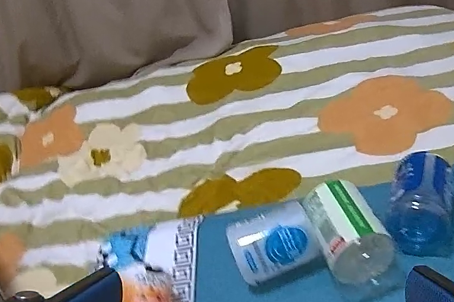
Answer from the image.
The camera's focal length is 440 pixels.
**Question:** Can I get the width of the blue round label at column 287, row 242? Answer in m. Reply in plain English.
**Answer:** It's about 0.038 m across.

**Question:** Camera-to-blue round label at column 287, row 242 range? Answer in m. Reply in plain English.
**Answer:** Estimated at 0.391 m.

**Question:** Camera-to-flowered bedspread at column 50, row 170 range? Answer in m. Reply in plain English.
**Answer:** Roughly 1.041 m.

